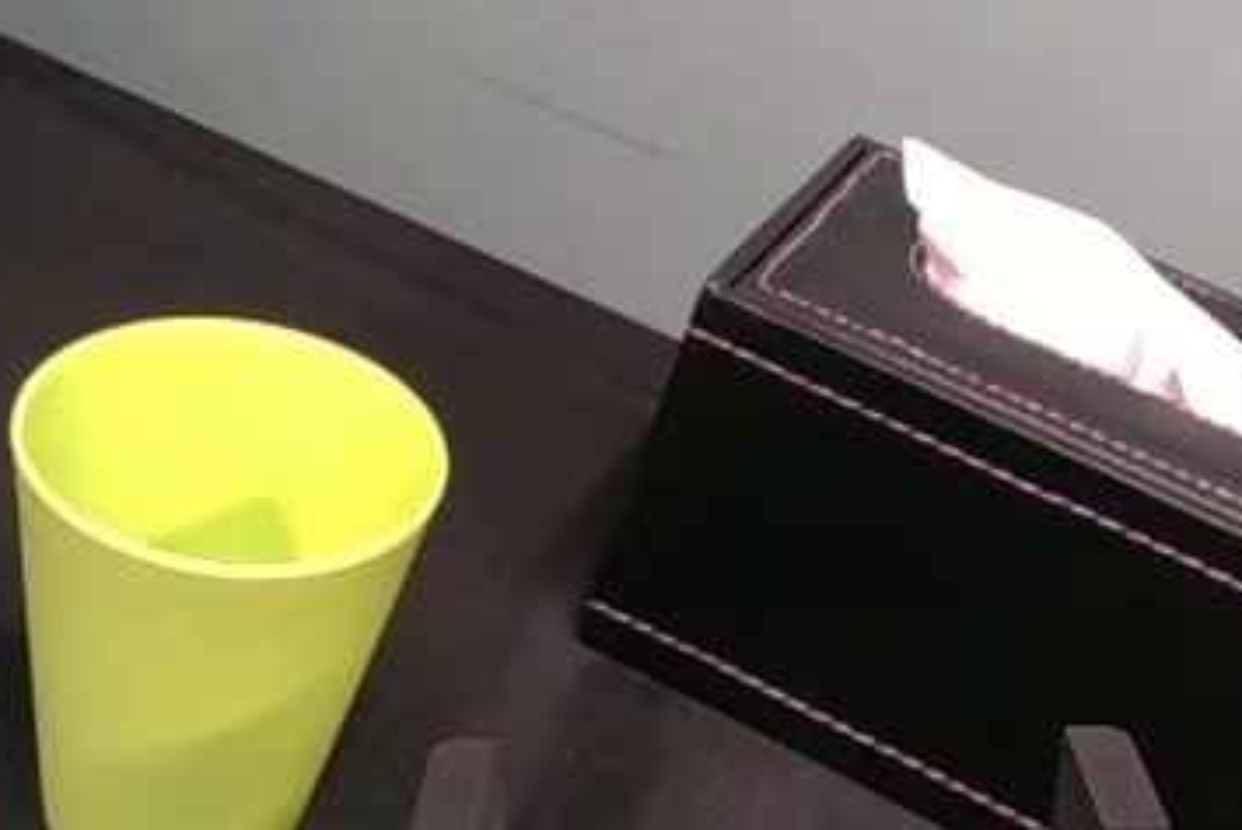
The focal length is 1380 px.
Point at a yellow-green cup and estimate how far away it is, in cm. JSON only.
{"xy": [232, 485], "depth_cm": 24.2}
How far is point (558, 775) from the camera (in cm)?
27.9
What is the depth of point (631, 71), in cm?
69.2
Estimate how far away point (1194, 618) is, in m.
0.258
